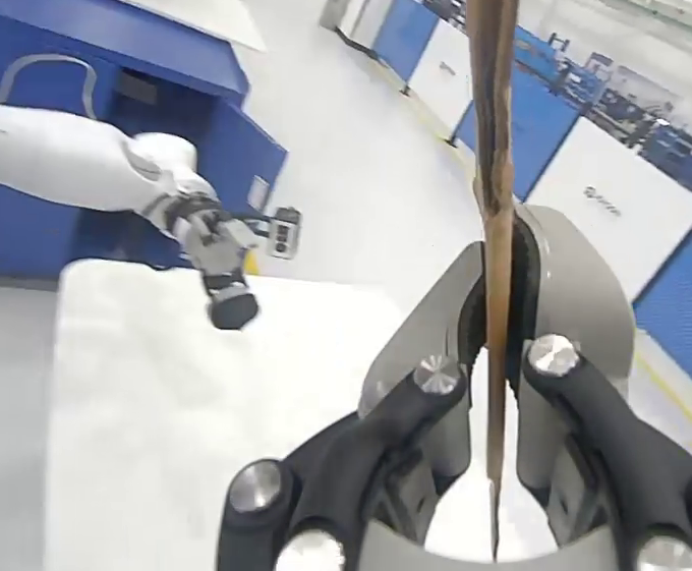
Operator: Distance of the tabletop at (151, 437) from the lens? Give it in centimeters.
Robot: From the viewpoint of this photo, the tabletop at (151, 437) is 70.1 cm away.
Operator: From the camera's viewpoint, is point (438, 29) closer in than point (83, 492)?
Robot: no
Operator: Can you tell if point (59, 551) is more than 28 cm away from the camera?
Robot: yes
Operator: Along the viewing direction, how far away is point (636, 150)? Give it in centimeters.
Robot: The photo places point (636, 150) at a depth of 342.8 cm.
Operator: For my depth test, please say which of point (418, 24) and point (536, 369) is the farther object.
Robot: In terms of distance to the camera, between point (418, 24) and point (536, 369) the larger belongs to point (418, 24).
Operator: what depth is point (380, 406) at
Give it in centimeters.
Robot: Point (380, 406) sits 8.8 cm from the camera.
